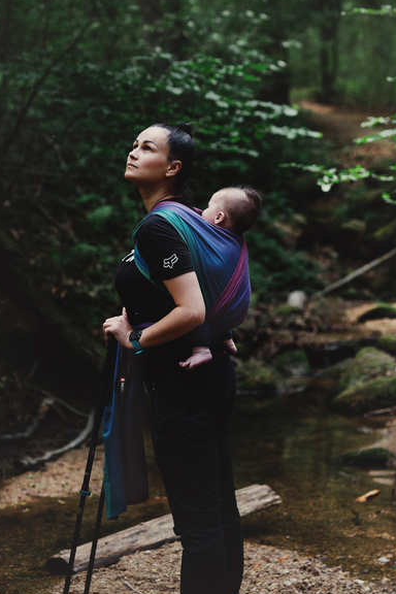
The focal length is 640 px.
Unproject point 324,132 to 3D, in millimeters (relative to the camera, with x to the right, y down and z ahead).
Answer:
(3508, -4570, 17614)

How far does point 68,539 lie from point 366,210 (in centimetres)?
1118

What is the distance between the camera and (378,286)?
38.7 feet

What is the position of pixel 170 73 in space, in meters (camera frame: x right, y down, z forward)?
(-0.24, -1.96, 5.57)

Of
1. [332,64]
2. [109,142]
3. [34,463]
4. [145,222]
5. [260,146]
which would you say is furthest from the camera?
[332,64]

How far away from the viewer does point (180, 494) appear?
2.57 metres

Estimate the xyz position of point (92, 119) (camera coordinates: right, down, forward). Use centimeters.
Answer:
(-103, -173, 617)

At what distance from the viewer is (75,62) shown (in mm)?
6061

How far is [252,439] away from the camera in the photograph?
6283 mm

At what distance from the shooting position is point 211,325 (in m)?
2.59

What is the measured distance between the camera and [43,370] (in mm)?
6690

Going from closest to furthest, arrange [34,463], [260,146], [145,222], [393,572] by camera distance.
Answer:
[145,222] < [393,572] < [34,463] < [260,146]

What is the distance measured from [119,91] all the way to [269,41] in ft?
9.71

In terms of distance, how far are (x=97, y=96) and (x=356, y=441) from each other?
4.07 m

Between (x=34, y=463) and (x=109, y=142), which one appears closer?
(x=34, y=463)

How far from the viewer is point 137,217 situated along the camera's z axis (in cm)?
767

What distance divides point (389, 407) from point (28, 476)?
385 cm

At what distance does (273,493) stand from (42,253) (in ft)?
14.1

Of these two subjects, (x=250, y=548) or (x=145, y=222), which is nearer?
(x=145, y=222)

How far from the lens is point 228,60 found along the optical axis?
7.42 m

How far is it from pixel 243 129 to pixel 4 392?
11.2 ft

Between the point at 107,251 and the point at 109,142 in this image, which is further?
the point at 107,251

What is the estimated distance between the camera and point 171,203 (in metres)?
2.54
